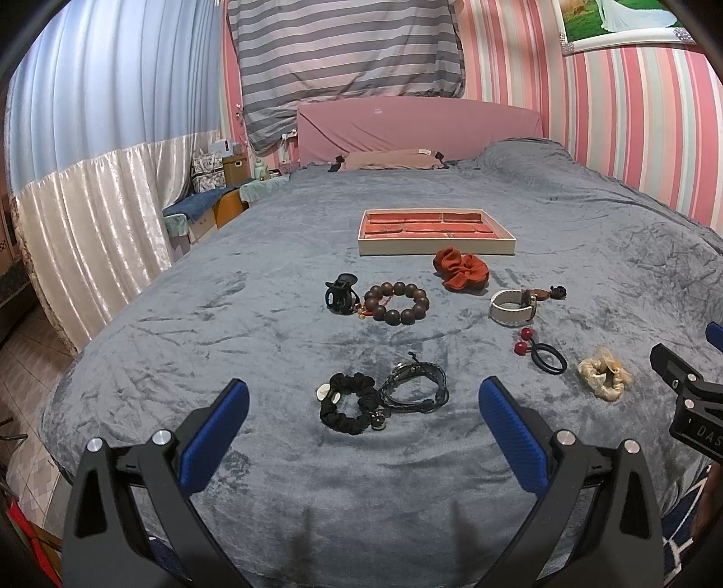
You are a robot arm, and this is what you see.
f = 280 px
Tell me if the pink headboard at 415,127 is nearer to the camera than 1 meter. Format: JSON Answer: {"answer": false}
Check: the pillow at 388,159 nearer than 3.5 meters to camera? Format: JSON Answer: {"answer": true}
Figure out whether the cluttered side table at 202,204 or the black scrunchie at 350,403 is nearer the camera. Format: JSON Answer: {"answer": "black scrunchie"}
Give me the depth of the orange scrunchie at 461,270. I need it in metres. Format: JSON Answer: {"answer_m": 0.415}
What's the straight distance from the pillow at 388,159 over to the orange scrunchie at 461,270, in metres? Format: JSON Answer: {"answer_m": 1.624}
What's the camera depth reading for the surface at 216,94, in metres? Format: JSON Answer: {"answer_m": 1.732}
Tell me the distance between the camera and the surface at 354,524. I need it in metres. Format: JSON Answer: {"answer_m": 0.160}
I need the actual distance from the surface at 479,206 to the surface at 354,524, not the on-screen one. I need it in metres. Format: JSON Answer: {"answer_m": 0.923}
